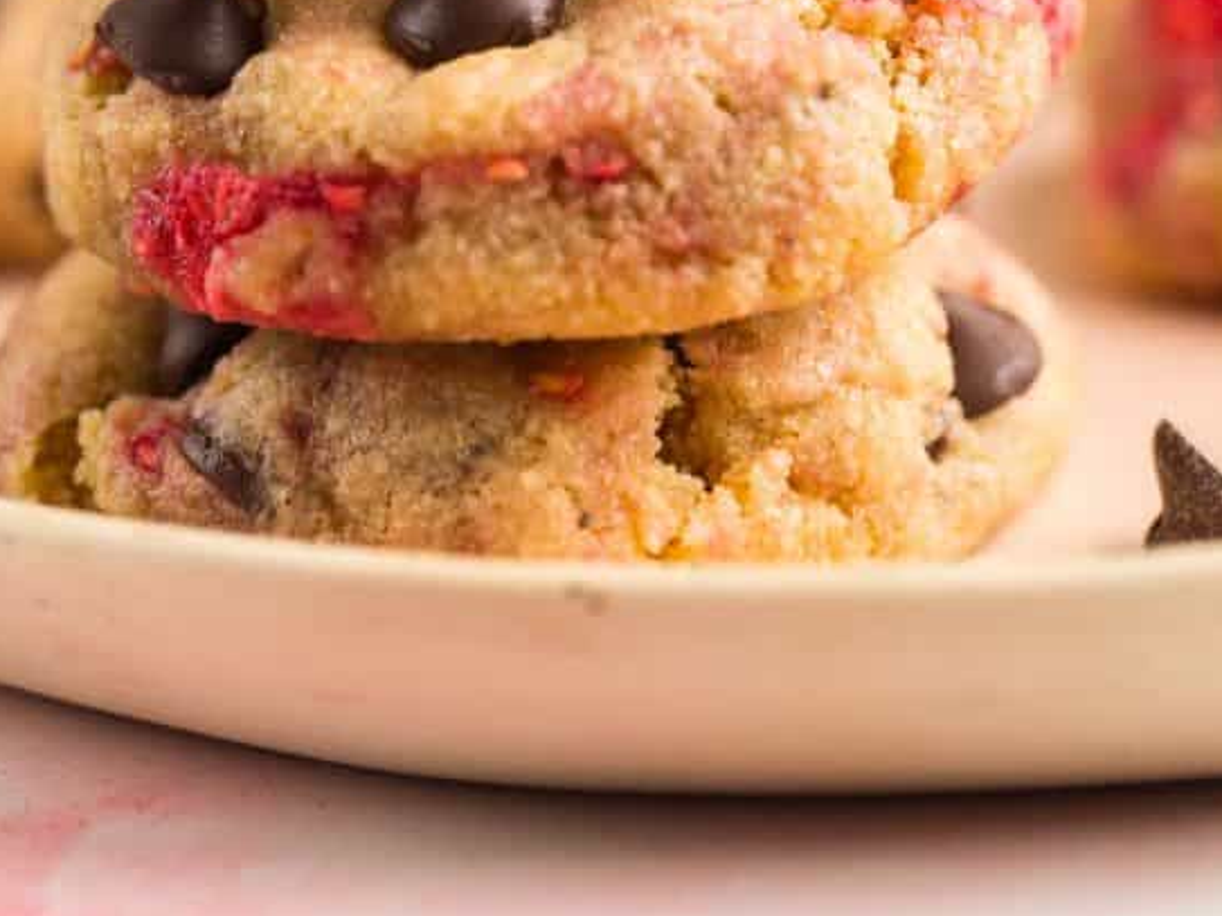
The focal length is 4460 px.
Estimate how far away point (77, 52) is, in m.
0.264
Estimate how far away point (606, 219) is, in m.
0.242
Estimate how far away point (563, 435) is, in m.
0.252
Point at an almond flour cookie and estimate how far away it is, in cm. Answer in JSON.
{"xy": [561, 419], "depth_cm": 25.2}
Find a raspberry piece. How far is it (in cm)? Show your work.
Pixel: (241, 208)
Edge pixels: (133, 214), (358, 257)
Apparent size = √((358 − 133)² + (257 − 214)²) = 229 px
Real size ≈ 1.3 cm
Depth = focal length × real size / apparent size = 4460 × 1.3 / 229 = 25.3 cm
